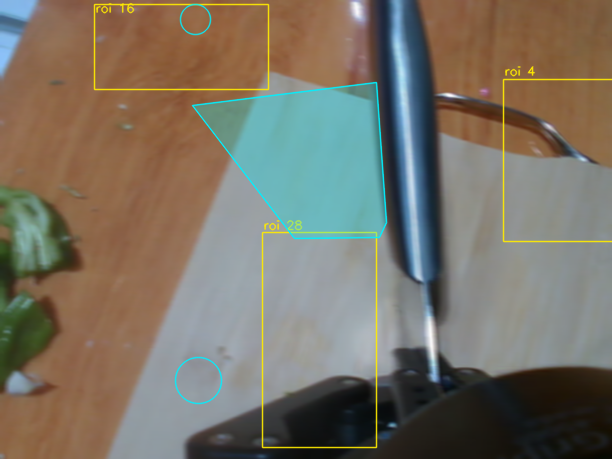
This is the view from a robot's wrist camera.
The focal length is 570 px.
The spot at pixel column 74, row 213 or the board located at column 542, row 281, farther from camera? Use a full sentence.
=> As for the spot at pixel column 74, row 213 and the board located at column 542, row 281, the farther away is the spot at pixel column 74, row 213.
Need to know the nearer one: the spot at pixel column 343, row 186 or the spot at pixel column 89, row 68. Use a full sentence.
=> In the depth comparison of the spot at pixel column 343, row 186 and the spot at pixel column 89, row 68, the closer one is the spot at pixel column 343, row 186.
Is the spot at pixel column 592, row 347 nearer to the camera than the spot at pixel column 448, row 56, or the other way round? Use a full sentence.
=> Depth-wise, of the spot at pixel column 448, row 56 and the spot at pixel column 592, row 347, the nearer is the spot at pixel column 592, row 347.
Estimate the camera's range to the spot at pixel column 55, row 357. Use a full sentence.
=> Looking through the camera, the spot at pixel column 55, row 357 is about 29.8 cm away.
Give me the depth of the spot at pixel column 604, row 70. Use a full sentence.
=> The camera sees the spot at pixel column 604, row 70 at a depth of 31.9 cm.
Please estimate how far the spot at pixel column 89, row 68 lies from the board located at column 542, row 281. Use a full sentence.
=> The segment joining the spot at pixel column 89, row 68 and the board located at column 542, row 281 has a length of 27.6 cm.
